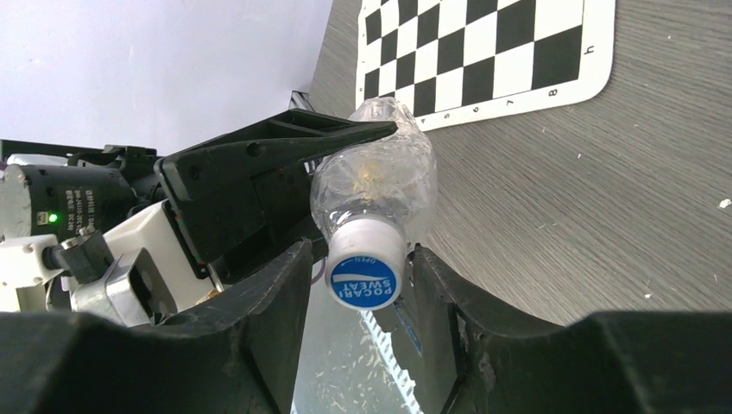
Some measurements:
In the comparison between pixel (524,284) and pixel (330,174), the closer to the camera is pixel (330,174).
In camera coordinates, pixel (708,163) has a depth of 19.1 centimeters.
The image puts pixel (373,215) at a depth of 15.4 centimeters.
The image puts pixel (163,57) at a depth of 62.4 centimeters.
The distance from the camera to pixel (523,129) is 28.8 centimeters.
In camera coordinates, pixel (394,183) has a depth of 16.9 centimeters.
